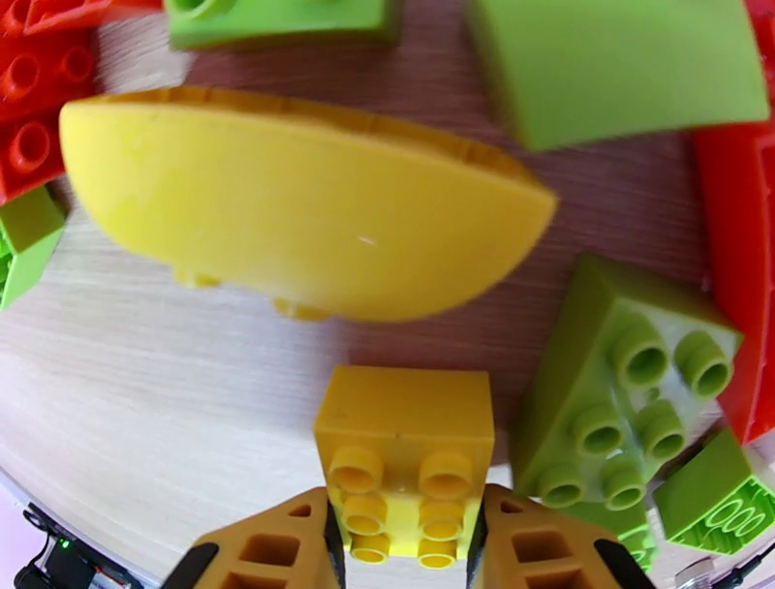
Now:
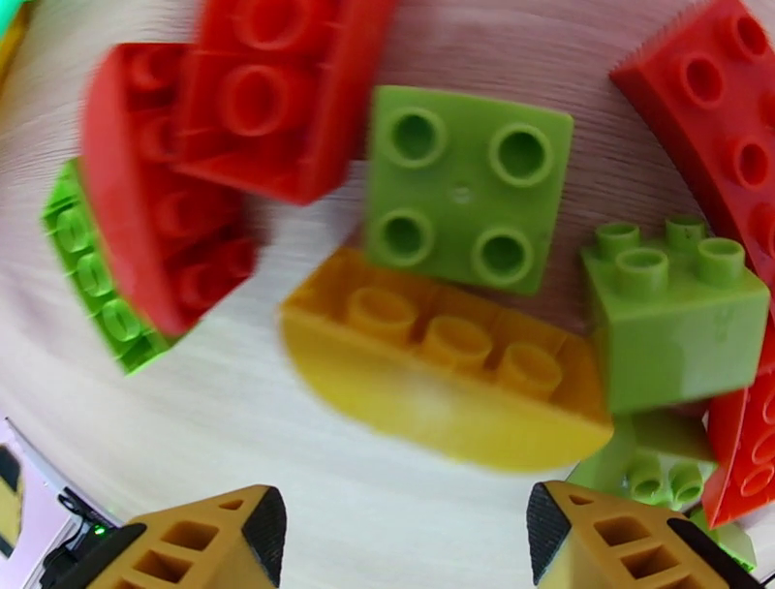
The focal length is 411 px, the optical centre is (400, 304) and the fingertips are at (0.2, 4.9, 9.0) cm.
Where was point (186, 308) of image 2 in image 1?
[12, 174]
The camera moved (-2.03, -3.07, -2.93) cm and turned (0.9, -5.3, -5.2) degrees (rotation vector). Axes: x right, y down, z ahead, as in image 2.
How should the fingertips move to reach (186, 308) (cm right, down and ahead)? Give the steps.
Match in image 1: (12, 174)
Lens distortion: too large to triangulate
Depth by eye ≈ 7.7 cm
Right of the camera ≈ -4.5 cm
Down from the camera ≈ 0.1 cm
From the fingertips = (right, down, depth) - fingertips = (-4.5, 0.1, 7.7) - (0.2, 4.9, 9.0) = (-4.7, -4.8, -1.3) cm
Between the fingers? no
